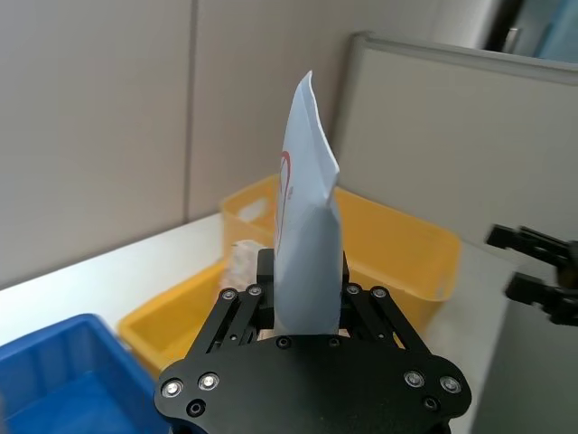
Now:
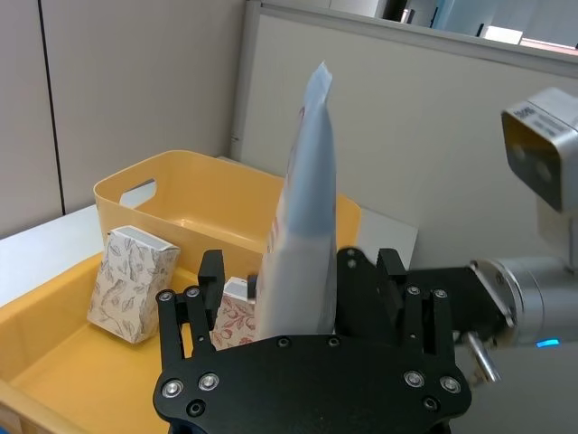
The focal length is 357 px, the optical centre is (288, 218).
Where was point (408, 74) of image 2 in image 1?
[517, 107]
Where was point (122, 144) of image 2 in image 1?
[236, 164]
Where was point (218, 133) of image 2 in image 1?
hidden
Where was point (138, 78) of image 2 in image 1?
[256, 108]
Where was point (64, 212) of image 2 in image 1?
[185, 221]
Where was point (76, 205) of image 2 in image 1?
[195, 215]
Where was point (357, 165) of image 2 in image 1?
[453, 196]
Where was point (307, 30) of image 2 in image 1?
[412, 63]
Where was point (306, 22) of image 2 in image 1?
[411, 55]
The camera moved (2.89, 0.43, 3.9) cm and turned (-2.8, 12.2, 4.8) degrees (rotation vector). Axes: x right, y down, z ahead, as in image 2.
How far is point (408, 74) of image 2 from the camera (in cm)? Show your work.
In image 1: (517, 107)
Lens distortion: small
Corrected for the turn = (517, 107) rotated by (2.8, -12.2, -4.8) degrees = (415, 85)
Disparity in y = 85 - 74 = 11 px
Pixels from centre = 85 - 218 = -133 px
Depth = (focal length · move down - pixels from centre · move ahead) / disparity = (357 · 0.43 - (-133) · 3.9) / 11 = (153.51 - (-518.7)) / 11 = 672.21 / 11 = 61.1 cm
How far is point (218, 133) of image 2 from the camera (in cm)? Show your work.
In image 1: hidden, so can't triangulate
Depth by eye ≈ 78.9 cm
